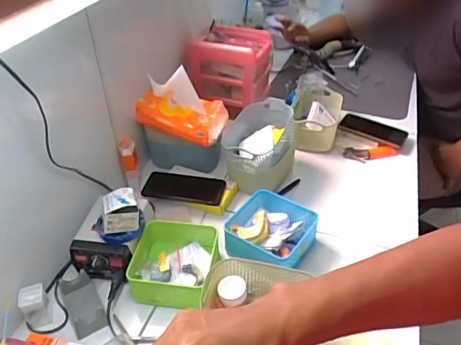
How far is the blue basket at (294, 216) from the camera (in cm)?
76.7
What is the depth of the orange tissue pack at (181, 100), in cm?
85.6
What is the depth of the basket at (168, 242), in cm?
72.2
